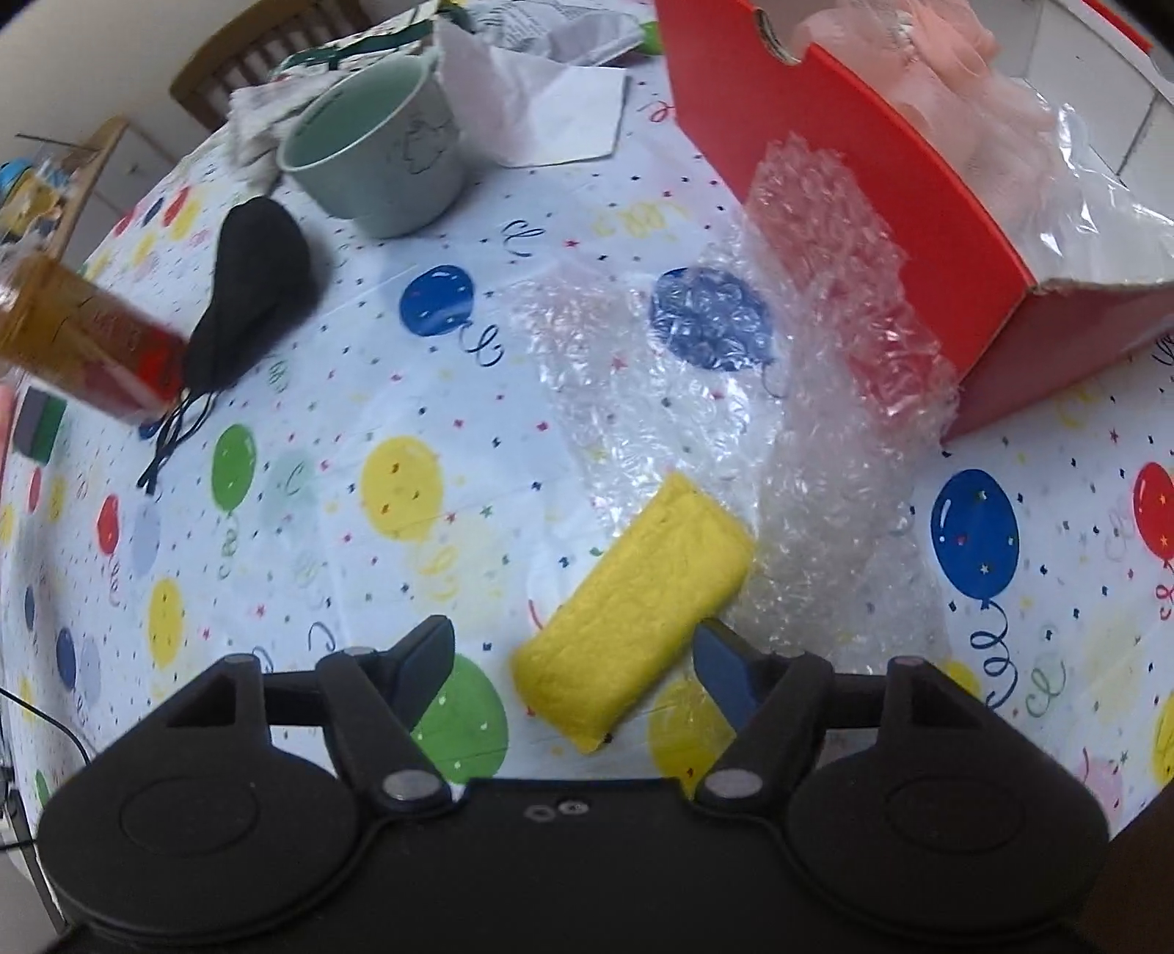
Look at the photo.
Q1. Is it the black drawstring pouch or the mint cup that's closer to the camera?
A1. the mint cup

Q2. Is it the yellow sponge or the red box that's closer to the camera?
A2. the red box

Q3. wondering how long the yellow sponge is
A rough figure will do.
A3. 9 cm

